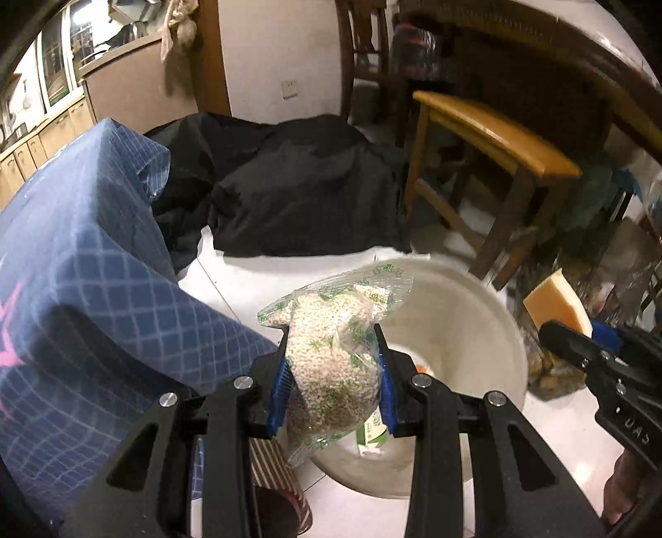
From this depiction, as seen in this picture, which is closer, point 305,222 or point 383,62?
point 305,222

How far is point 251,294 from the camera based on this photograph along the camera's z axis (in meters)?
0.669

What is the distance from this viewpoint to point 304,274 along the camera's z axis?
2.332 ft

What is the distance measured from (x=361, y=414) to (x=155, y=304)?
0.104 m

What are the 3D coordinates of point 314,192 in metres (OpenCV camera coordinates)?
(-0.051, -0.219, 0.666)

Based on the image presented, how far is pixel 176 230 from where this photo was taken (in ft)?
2.465

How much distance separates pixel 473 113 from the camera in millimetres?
383

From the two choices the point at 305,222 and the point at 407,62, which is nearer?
the point at 305,222

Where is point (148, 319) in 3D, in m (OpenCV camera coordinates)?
(-0.086, 0.022, 0.094)

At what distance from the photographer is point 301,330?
0.099 m

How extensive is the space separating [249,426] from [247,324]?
1.948 ft

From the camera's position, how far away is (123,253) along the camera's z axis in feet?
0.277

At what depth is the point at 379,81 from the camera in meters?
0.970

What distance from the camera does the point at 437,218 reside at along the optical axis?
829 millimetres

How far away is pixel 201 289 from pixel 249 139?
2.014 ft

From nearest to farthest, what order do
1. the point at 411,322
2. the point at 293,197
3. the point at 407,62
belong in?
1. the point at 411,322
2. the point at 293,197
3. the point at 407,62

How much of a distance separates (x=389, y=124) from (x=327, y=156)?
0.986m

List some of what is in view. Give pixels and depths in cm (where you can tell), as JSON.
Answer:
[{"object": "blue checked cloth", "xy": [83, 269]}, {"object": "white bucket", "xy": [468, 315], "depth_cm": 28.8}]
